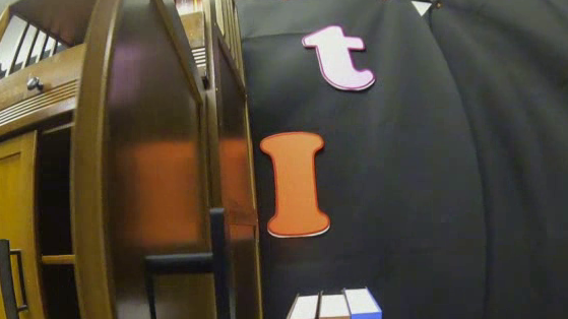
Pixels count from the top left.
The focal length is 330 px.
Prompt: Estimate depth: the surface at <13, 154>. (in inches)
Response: 16.0 in, roughly.

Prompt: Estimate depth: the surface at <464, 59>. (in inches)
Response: 36.8 in, roughly.

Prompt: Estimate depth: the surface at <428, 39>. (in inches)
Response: 39.5 in, roughly.

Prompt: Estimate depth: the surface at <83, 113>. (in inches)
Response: 3.6 in, roughly.

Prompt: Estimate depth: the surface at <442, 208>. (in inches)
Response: 32.4 in, roughly.

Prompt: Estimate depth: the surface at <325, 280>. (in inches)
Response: 30.9 in, roughly.

